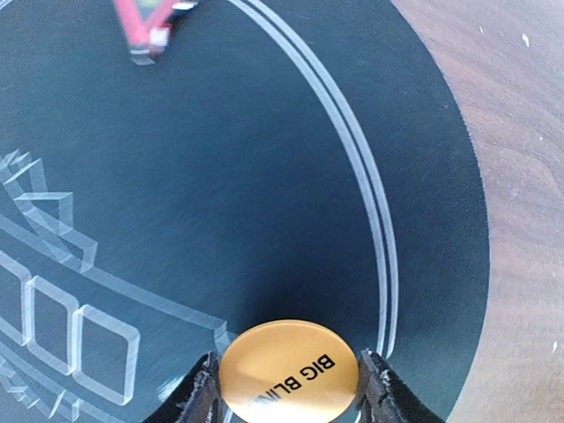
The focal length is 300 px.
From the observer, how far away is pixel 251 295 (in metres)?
0.109

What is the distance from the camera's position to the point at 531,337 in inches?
4.42

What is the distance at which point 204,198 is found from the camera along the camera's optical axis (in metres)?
0.107

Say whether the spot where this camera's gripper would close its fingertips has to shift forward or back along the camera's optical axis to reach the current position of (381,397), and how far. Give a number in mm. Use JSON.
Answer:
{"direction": "back", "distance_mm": 26}

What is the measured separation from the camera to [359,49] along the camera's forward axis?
0.341 feet

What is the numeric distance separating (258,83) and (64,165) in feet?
0.303

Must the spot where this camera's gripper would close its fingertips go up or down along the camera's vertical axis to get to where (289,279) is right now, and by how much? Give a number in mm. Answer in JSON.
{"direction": "up", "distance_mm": 29}

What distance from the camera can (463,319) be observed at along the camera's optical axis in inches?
4.29

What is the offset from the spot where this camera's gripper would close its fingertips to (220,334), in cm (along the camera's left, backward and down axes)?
(2.8, -1.8, -0.5)

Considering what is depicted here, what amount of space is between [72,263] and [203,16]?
0.397 feet

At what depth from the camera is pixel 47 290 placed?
11.0cm

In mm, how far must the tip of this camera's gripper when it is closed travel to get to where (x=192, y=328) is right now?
44

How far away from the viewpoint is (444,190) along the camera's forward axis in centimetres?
10.7

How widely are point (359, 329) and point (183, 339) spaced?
7.1 cm

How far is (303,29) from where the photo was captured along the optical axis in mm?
104

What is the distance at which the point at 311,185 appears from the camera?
107 millimetres

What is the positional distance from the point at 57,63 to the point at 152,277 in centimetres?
11.4

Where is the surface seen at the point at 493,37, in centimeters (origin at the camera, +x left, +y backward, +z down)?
(-10.1, -10.5, -8.4)

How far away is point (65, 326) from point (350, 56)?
0.176m

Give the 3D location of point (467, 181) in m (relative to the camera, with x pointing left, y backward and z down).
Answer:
(-0.074, -0.106, -0.011)

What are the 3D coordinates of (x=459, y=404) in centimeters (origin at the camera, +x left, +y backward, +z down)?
(-9.0, -11.4, 10.2)

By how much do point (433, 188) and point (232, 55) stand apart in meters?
0.093
